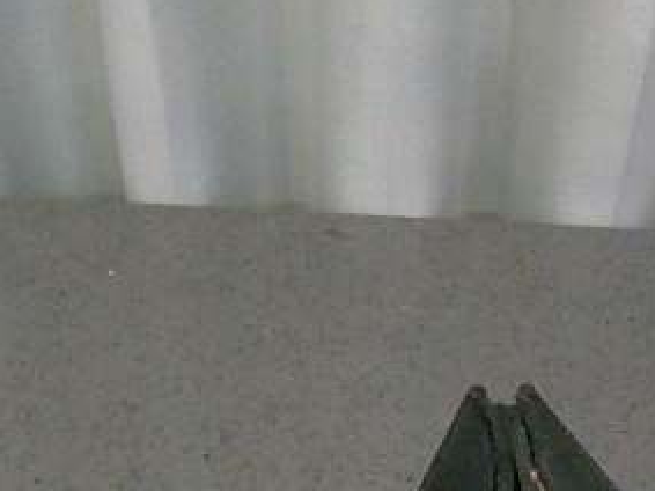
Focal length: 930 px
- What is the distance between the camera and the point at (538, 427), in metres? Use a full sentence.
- The distance between the lens and the point at (538, 427) is 0.089 metres.
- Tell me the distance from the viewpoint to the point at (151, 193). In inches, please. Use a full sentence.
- The point at (151, 193) lies at roughly 24.8 inches from the camera.
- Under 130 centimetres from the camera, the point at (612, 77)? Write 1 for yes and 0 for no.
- 1
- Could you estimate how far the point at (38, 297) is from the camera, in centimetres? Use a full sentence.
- The estimated depth of the point at (38, 297) from the camera is 54.4 centimetres.
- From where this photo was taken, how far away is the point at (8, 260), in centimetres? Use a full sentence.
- The distance between the lens and the point at (8, 260) is 57.7 centimetres.
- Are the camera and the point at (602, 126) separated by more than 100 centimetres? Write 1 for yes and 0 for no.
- 0
